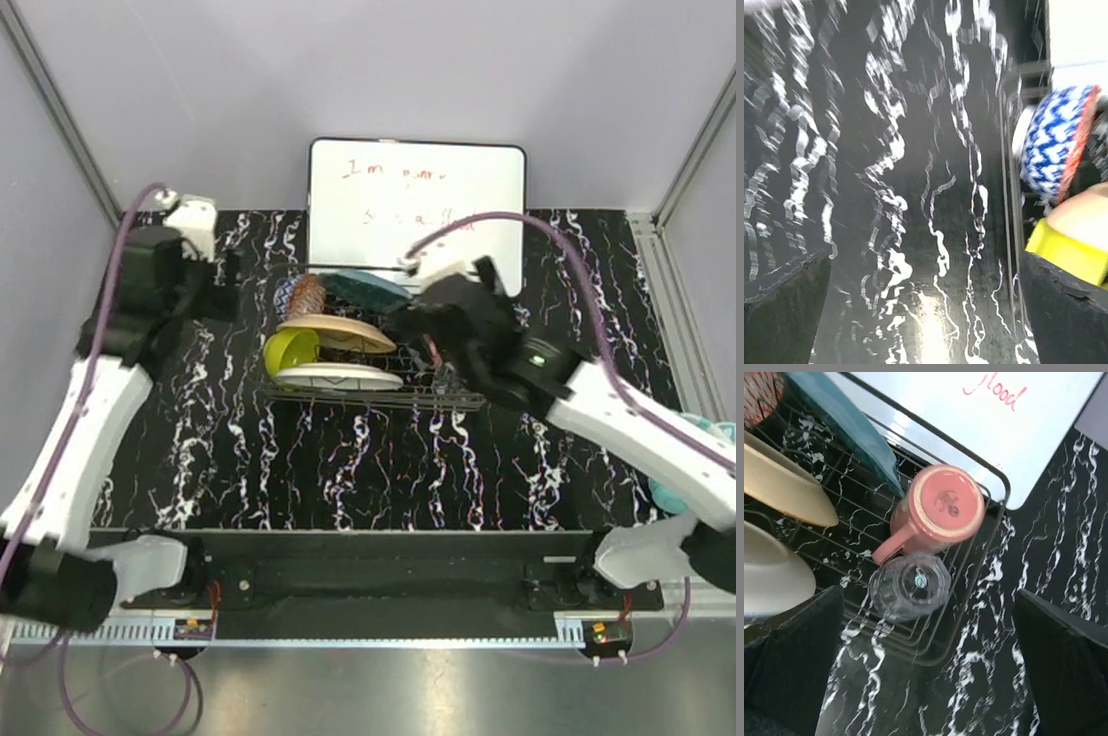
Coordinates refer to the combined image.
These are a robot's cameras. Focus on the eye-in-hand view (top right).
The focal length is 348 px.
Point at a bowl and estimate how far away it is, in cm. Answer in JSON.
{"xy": [1054, 141], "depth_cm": 28.0}
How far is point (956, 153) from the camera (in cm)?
42.5
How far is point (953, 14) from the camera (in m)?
0.46
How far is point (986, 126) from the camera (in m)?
0.42
